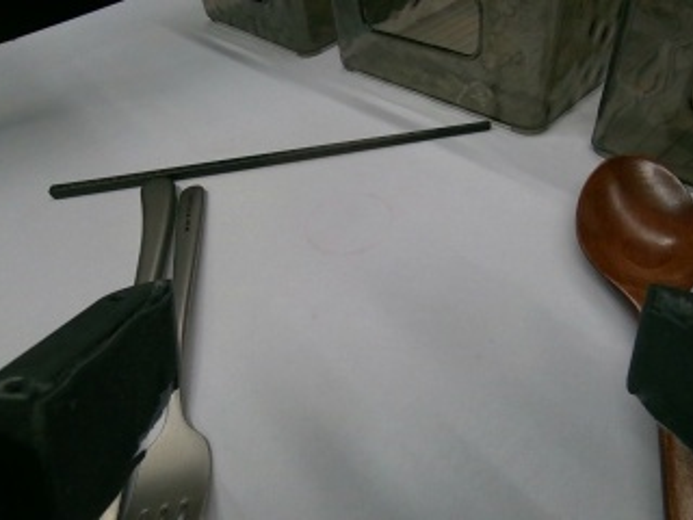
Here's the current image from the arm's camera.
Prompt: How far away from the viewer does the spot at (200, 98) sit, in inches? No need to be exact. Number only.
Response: 13

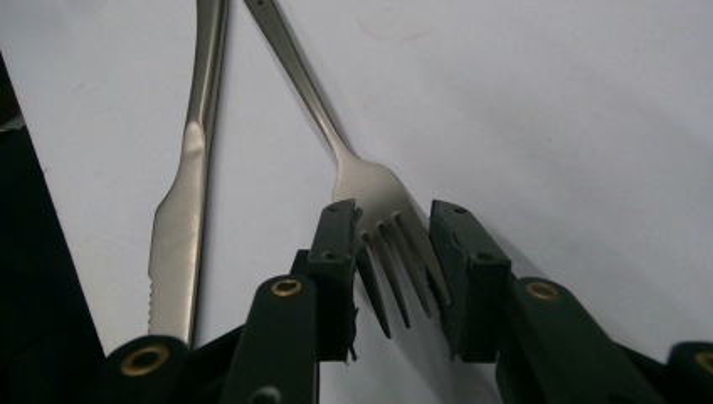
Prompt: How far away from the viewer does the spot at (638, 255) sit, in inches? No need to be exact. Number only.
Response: 4

